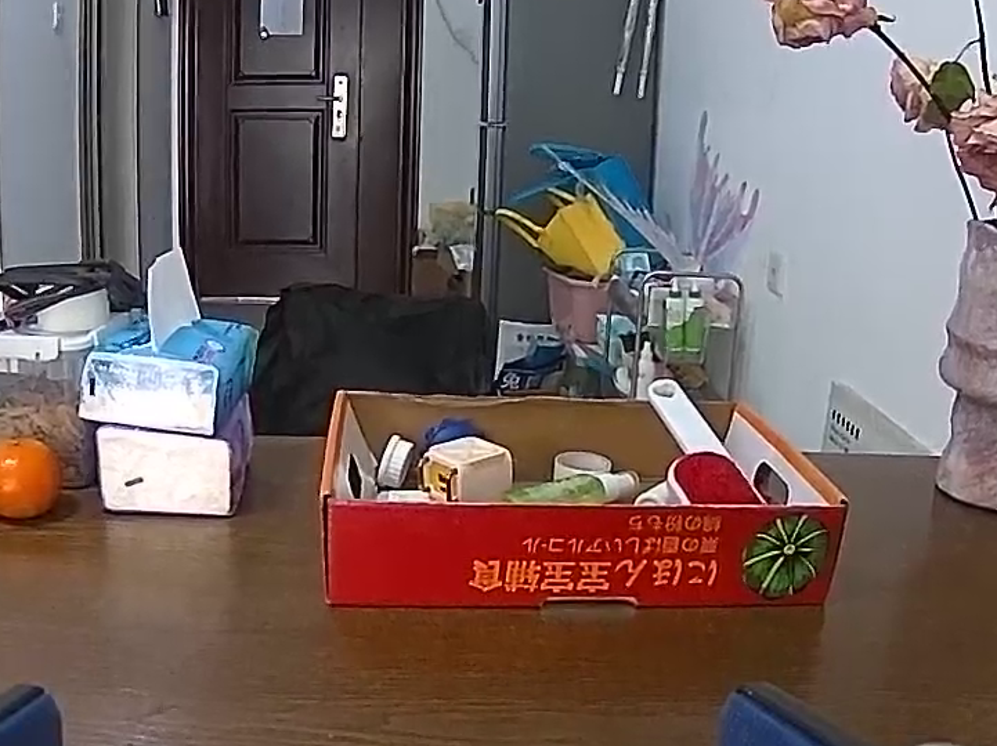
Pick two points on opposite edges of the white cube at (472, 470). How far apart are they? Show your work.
Physical span ≈ 5.8 cm
Opposite edges: (422, 470), (512, 470)
Span in pixels = 512 - 422 = 90 px
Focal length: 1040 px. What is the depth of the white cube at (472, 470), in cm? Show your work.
Distance from the camera = focal length * physical span / span in pixels = 1040 * 5.8 / 90 = 67.0 cm
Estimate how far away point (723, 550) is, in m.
0.614
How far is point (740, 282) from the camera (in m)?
2.335
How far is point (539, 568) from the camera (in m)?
0.616
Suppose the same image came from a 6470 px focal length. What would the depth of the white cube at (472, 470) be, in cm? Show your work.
Distance from the camera = focal length * physical span / span in pixels = 6470 * 5.8 / 90 = 417.0 cm
